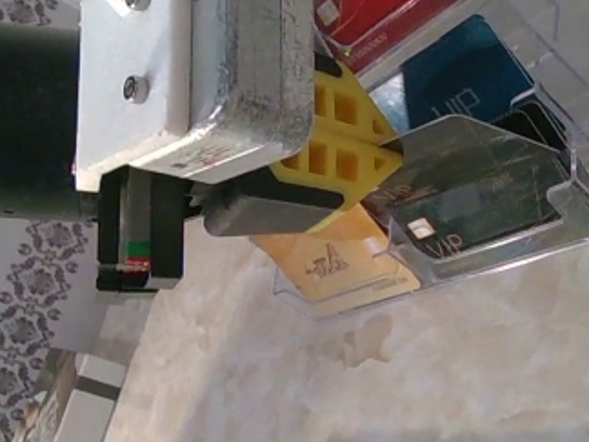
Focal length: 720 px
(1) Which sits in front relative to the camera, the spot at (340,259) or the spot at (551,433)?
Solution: The spot at (551,433)
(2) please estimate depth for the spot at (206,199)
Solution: 233 mm
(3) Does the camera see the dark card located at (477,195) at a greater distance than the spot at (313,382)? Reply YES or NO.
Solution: NO
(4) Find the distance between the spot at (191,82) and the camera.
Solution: 144 mm
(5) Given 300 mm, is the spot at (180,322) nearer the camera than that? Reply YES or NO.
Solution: NO
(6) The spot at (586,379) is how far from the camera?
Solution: 234 mm
